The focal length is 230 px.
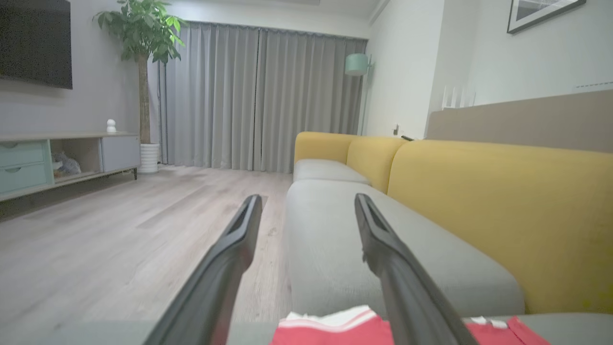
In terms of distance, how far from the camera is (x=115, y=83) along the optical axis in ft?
8.164

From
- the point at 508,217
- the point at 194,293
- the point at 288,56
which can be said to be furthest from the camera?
the point at 288,56

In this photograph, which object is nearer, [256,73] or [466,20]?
[466,20]

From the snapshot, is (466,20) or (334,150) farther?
(334,150)

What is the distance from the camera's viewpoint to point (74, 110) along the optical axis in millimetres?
2015

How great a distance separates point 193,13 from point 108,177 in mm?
2415

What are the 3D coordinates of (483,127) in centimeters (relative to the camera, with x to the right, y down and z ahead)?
(92.7, -28.6, 119.2)

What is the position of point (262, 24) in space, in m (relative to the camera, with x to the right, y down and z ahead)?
(-0.600, -2.169, 3.170)

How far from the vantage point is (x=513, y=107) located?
102.5 centimetres

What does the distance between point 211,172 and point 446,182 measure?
2.892 m

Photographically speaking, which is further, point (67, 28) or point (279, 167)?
point (279, 167)

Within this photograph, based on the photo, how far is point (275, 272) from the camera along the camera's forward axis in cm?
109.8

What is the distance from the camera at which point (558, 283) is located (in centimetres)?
53.4

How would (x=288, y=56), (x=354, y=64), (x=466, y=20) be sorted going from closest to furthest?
(x=466, y=20) → (x=354, y=64) → (x=288, y=56)

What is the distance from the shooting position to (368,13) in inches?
122.09

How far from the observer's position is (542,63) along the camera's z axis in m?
1.127

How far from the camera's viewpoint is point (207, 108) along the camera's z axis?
11.071 feet

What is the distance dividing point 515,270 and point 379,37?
3.057 meters

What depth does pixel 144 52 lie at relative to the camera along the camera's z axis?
8.498ft

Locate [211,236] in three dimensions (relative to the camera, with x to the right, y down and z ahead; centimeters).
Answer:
(-55.8, 32.3, 138.5)

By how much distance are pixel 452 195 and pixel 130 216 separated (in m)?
1.882

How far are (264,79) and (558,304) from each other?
3.550 meters

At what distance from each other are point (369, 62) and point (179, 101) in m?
2.735
